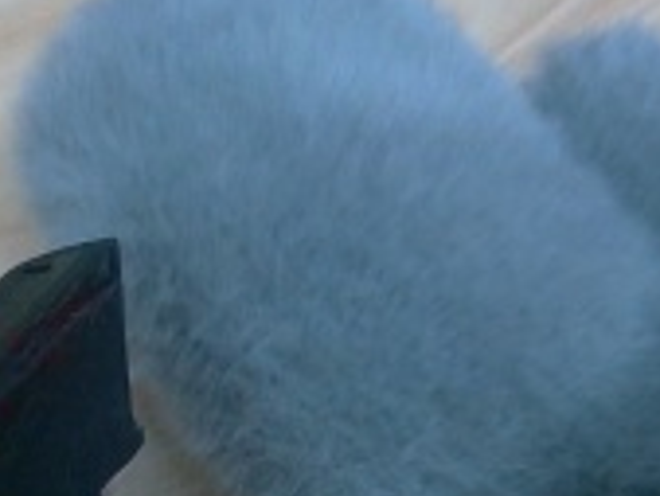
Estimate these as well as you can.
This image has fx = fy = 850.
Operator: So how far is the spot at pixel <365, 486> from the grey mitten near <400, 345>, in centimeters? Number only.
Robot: 1.5
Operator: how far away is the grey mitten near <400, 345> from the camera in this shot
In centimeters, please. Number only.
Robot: 9.2
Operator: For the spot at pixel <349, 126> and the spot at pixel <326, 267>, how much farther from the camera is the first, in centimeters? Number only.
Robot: 2.6
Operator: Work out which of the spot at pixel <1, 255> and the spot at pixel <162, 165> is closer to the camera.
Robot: spot at pixel <162, 165>
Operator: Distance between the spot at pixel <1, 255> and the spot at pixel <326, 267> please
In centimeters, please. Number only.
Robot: 10.4
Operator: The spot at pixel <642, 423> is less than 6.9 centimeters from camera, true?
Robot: no
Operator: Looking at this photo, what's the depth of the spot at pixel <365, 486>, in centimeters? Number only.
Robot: 8.8
